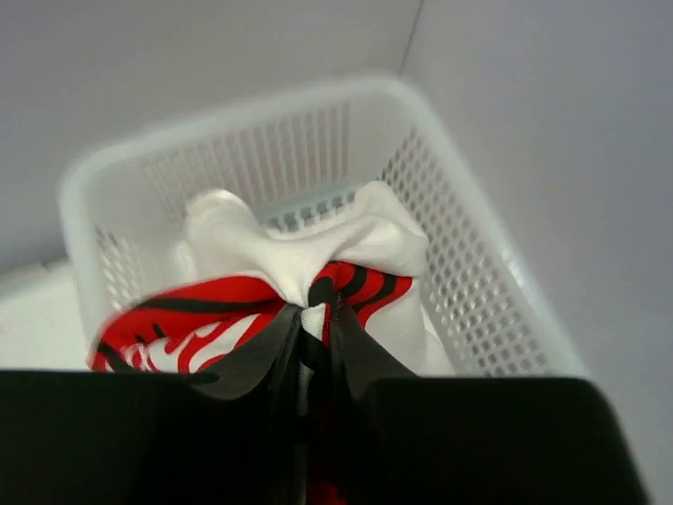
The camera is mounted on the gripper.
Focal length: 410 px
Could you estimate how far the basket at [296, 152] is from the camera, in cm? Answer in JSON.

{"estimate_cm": 33.3}

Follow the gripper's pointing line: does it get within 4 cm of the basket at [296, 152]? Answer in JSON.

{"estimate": false}

